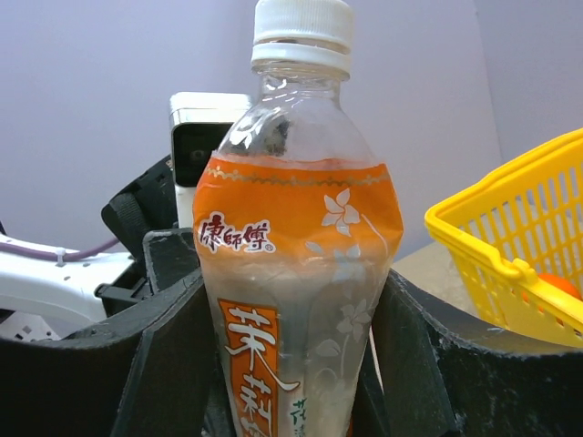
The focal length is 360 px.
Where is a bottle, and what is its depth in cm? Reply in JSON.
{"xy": [298, 228], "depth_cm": 9.4}
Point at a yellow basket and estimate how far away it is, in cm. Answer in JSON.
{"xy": [521, 214], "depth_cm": 43.3}
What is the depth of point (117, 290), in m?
0.278
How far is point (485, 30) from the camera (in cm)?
65.9
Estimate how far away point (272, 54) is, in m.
0.102
